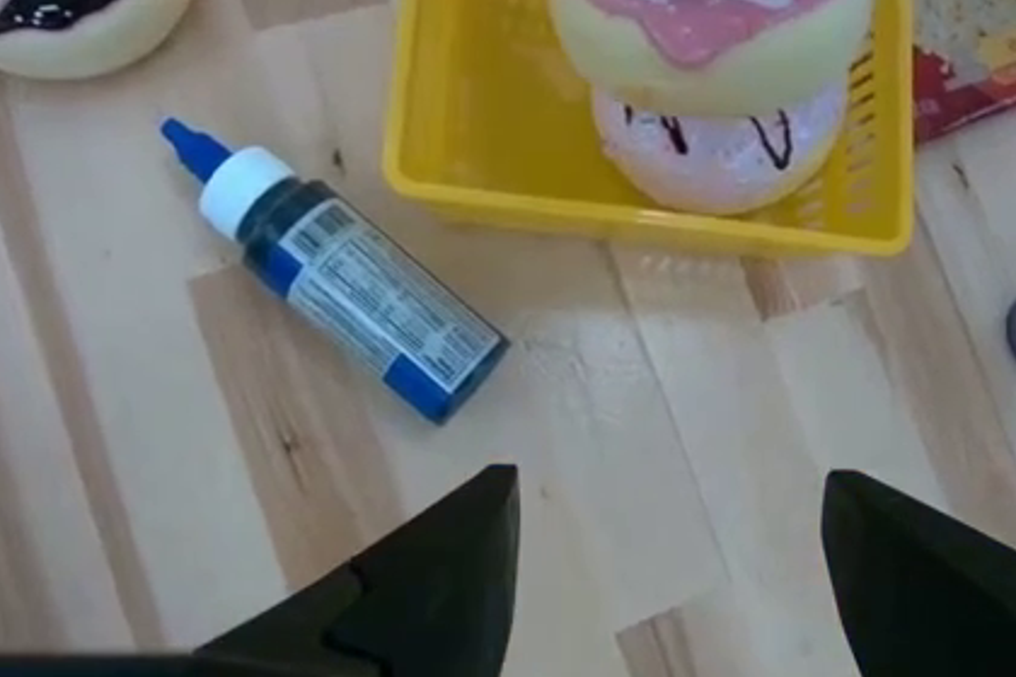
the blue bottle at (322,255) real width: 3 centimeters
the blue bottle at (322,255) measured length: 12 centimeters
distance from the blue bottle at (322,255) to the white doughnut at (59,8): 10 centimeters
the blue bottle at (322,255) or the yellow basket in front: the blue bottle
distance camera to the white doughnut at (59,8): 22 centimeters
